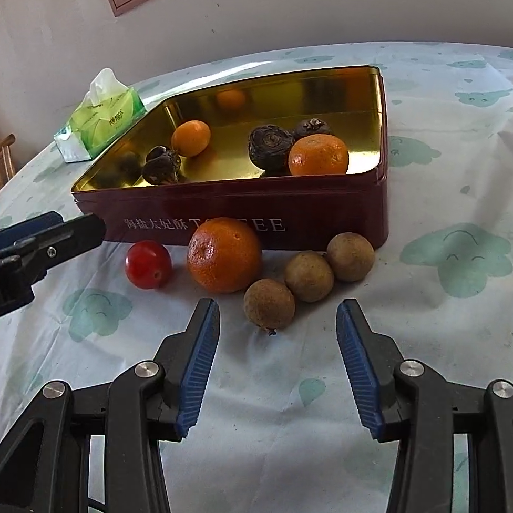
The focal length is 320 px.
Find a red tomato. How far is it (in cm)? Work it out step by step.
Position in the image: (148, 264)
Edge pixels: (148, 240), (148, 289)
Size in the image = 289 − 240 = 49 px
True size ≈ 2.9 cm
Distance from the camera = focal length × true size / size in the image = 320 × 2.9 / 49 = 18.9 cm
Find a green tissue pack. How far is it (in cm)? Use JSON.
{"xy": [100, 120], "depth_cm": 39.9}
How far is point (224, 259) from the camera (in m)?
0.157
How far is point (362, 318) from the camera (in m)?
0.101
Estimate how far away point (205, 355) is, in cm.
9.2
